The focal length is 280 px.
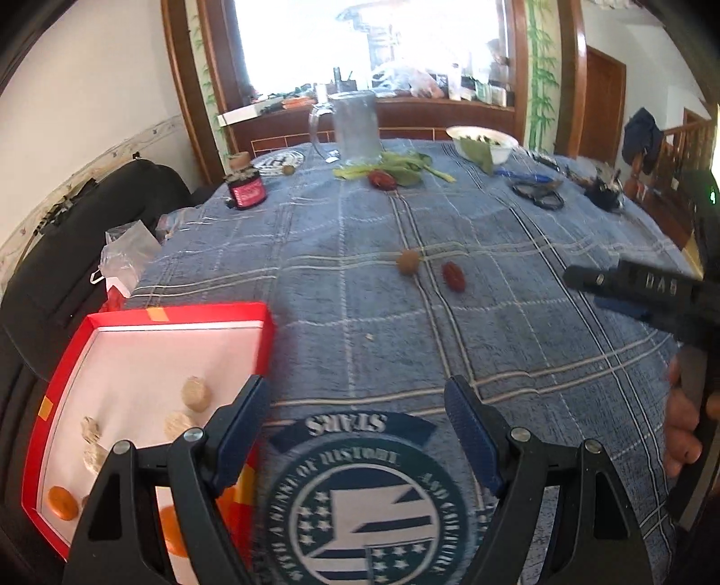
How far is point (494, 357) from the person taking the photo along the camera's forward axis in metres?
0.185

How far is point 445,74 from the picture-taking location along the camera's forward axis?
2.297 ft

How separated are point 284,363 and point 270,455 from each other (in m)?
0.070

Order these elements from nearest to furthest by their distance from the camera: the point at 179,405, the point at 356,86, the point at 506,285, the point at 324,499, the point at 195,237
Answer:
1. the point at 324,499
2. the point at 179,405
3. the point at 506,285
4. the point at 195,237
5. the point at 356,86

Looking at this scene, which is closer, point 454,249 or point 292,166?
point 454,249

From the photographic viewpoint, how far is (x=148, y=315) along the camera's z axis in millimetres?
216

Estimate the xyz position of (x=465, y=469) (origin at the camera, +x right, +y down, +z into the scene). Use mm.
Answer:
(64, 98, 135)

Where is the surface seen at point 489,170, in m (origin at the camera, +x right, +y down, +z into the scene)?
(0.236, -0.240, 0.415)

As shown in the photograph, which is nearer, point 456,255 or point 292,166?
point 456,255

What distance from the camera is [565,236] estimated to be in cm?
27.9

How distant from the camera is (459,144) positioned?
443mm

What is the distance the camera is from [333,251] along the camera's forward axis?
28.9 centimetres

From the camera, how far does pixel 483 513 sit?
0.113 meters

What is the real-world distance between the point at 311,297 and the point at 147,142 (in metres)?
1.514

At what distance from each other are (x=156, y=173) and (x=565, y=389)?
1433 mm

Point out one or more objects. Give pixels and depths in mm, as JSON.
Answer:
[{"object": "oblong red date", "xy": [453, 277], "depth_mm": 232}, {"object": "red tray", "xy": [180, 312], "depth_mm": 215}, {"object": "round brown fruit", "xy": [408, 263], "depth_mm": 248}]

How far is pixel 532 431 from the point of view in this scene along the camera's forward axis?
14.1 centimetres

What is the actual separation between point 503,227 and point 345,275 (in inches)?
7.92
